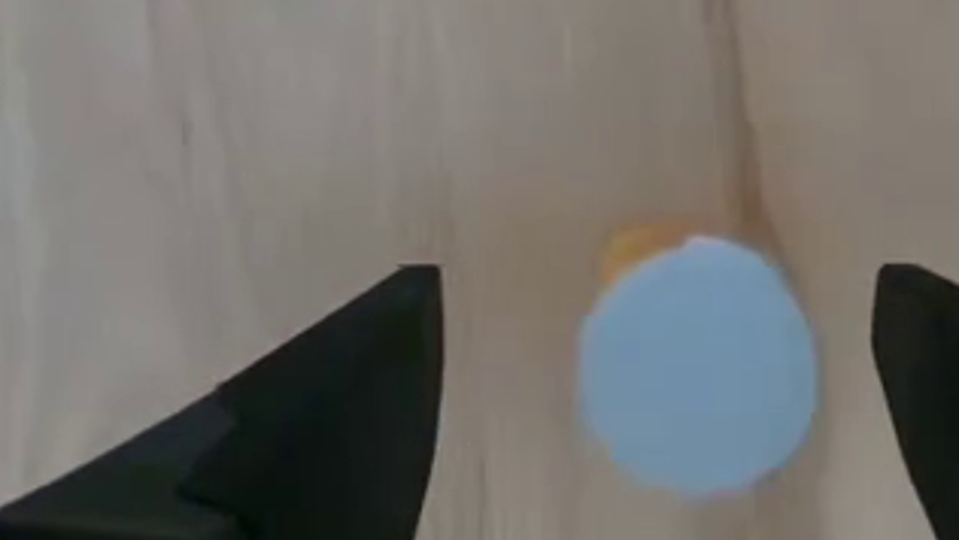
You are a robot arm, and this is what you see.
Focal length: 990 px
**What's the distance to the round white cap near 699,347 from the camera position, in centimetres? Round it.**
approximately 10 centimetres

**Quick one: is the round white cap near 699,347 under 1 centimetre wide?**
no

